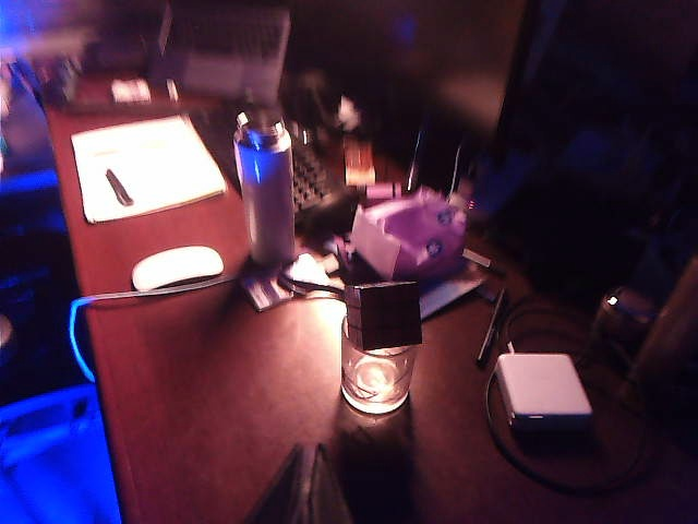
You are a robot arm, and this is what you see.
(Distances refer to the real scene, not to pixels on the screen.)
Prompt: Please give distance of the spot at pixel (x=503, y=182) from the spot at pixel (x=133, y=241).
Response: 0.601m

Prompt: please estimate depth for the spot at pixel (x=503, y=409)
Response: 0.527m

Prompt: What's the spatial distance between the spot at pixel (x=299, y=26) and the spot at pixel (x=239, y=129)?
Response: 0.674m

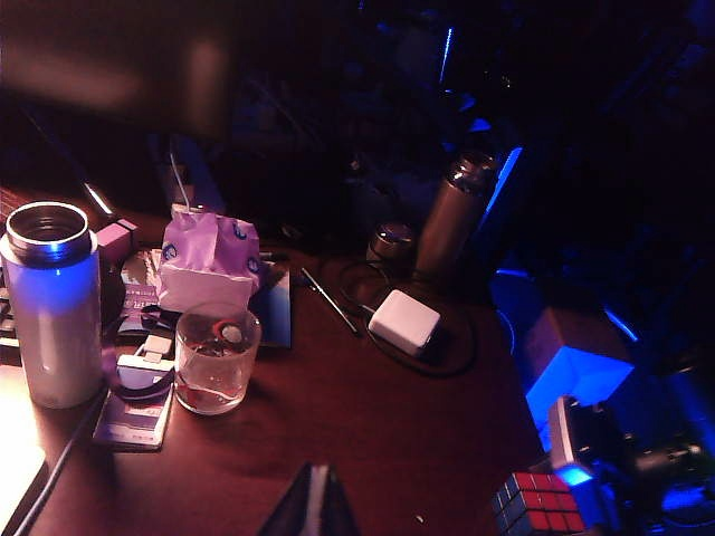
Prompt: Please give distance of the spot at pixel (x=429, y=499) from the spot at pixel (x=38, y=95).
Response: 0.672m

Prompt: please estimate depth for the spot at pixel (x=429, y=499)
Response: 0.519m

Prompt: What's the spatial distance between the spot at pixel (x=685, y=493) and the spot at pixel (x=524, y=332)?
Response: 0.430m

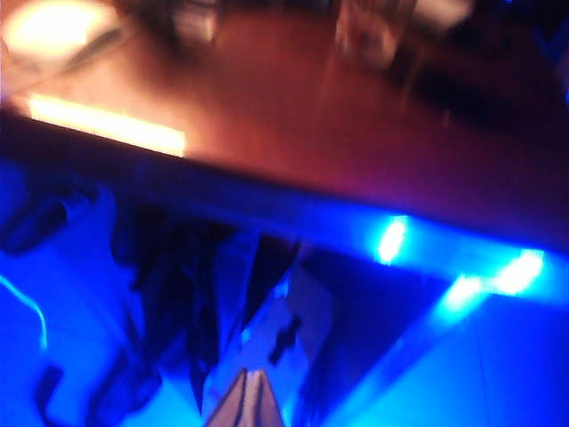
Prompt: Please give distance of the spot at pixel (x=200, y=100) from the spot at pixel (x=39, y=344).
Response: 0.862m

Prompt: please estimate depth for the spot at pixel (x=372, y=79)
Response: 0.434m

Prompt: What's the spatial distance between the spot at pixel (x=513, y=209) and the spot at pixel (x=372, y=79)?
Response: 0.198m

